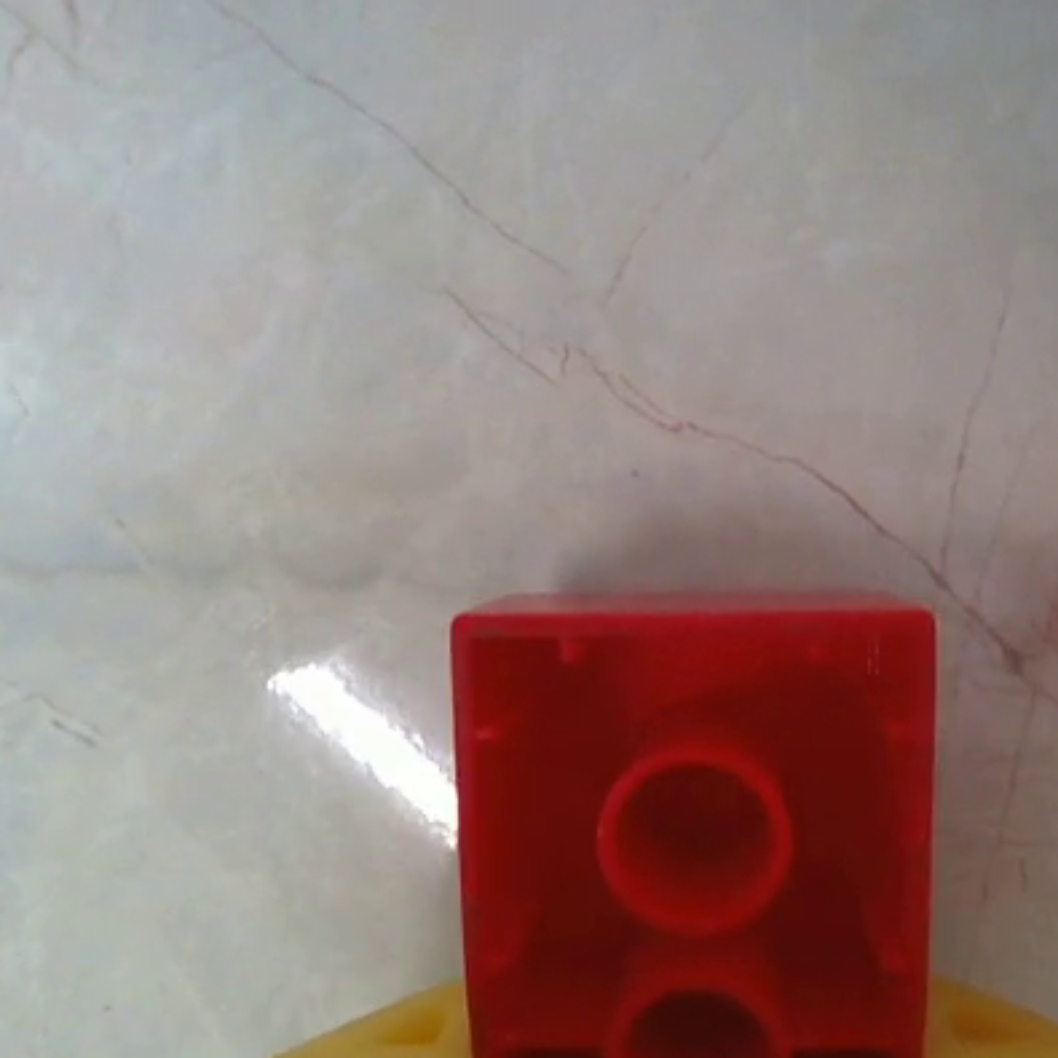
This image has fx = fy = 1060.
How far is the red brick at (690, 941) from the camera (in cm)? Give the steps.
Actual size ≈ 3.1 cm
Opposite edges: (467, 941), (928, 941)
Size in pixels = 928 - 467 = 461 px
Depth = focal length · actual size / size in pixels = 1060 · 3.1 / 461 = 7.1 cm
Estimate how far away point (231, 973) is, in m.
0.101
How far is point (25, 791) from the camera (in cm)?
10.0
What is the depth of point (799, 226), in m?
0.089
